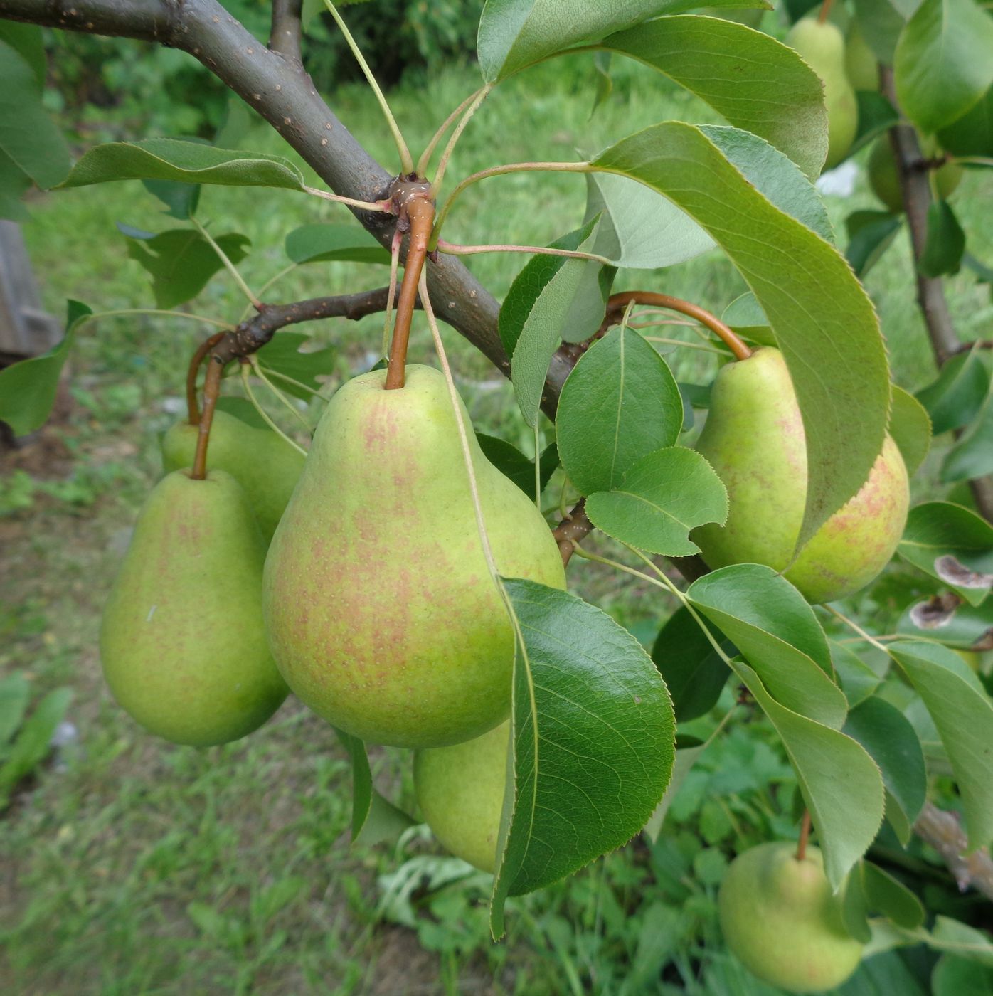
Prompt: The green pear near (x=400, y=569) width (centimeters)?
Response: Around 7.4 centimeters across.

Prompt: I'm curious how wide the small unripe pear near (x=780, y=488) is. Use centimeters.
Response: My estimate is 6.5 centimeters.

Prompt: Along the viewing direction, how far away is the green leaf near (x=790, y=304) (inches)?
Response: It's roughly 11.4 inches from the lens.

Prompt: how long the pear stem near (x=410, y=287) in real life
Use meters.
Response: 0.048 meters or so.

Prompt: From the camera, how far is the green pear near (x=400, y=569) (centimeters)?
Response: About 33.0 centimeters from the camera.

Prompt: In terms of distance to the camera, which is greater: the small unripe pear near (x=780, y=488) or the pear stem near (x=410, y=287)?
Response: I think the small unripe pear.

